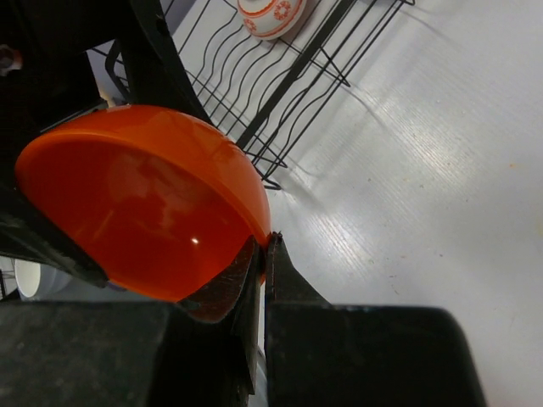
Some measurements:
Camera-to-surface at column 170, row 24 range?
0.676 m
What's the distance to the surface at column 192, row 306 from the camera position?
0.072 m
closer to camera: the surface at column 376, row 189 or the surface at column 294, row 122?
the surface at column 376, row 189
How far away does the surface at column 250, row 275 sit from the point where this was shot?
0.100 m
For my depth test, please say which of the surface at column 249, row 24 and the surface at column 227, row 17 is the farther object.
the surface at column 227, row 17
